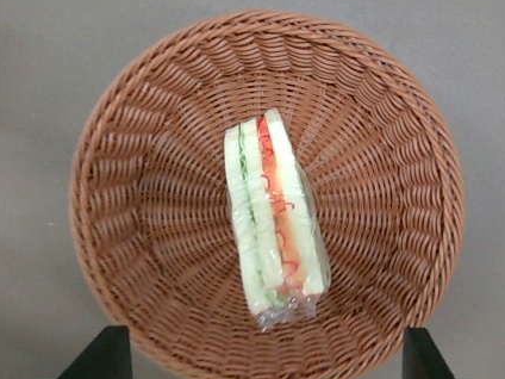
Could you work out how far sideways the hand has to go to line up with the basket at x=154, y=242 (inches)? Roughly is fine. 4 in to the left
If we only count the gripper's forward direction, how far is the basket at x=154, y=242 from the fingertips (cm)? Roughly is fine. 22 cm
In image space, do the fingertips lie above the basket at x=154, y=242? no
